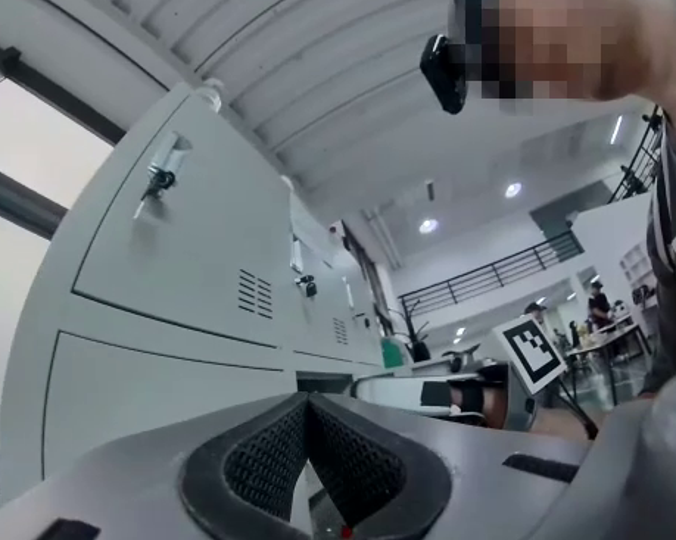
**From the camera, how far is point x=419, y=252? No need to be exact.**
Roughly 672 centimetres from the viewpoint.

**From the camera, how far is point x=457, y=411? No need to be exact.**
Roughly 15 centimetres from the viewpoint.

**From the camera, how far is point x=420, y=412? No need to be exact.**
Roughly 15 centimetres from the viewpoint.

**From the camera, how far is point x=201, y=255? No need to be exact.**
Roughly 23 centimetres from the viewpoint.

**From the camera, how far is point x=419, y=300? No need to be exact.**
Roughly 648 centimetres from the viewpoint.

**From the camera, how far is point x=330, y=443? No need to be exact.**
Roughly 8 centimetres from the viewpoint.

